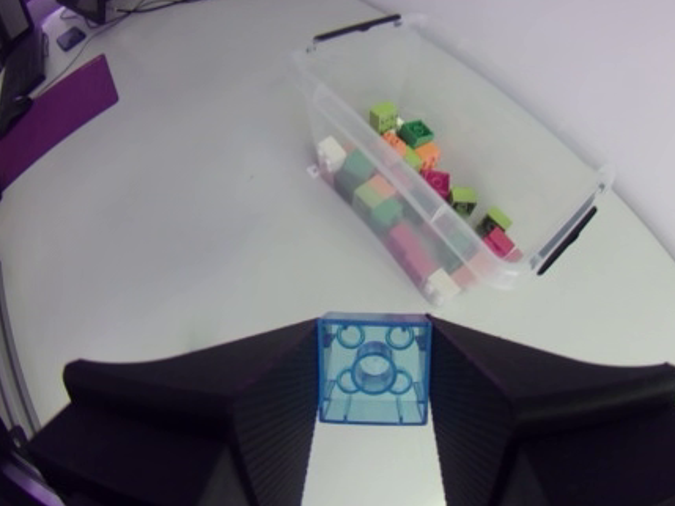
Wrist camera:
<question>How far apart are the container at (496, 117) and the blue brick at (375, 387) in real space, point to point?</question>
<answer>Approx. 33.8 cm.</answer>
<question>Camera-wise, the container at (496, 117) or the blue brick at (375, 387), which is closer?</question>
<answer>The blue brick.</answer>
<question>Roughly how far is the point at (324, 464) from the point at (615, 44) in the actual scene?</question>
<answer>Approx. 63.8 cm.</answer>
<question>closer one? the point at (534, 123) / the point at (564, 51)</question>
<answer>The point at (534, 123).</answer>
<question>Please tell me the depth of the point at (324, 464) as seen from the camera.</question>
<answer>Approx. 30.6 cm.</answer>
<question>Can you tell me whether the point at (589, 201) or the point at (615, 44) is closer to the camera?</question>
<answer>The point at (589, 201).</answer>
<question>Compute the depth of the point at (638, 129) in camera coordinates.</question>
<answer>Approx. 36.9 cm.</answer>
<question>Distance between the point at (564, 51) and the point at (438, 77) please</question>
<answer>Approx. 25.3 cm.</answer>
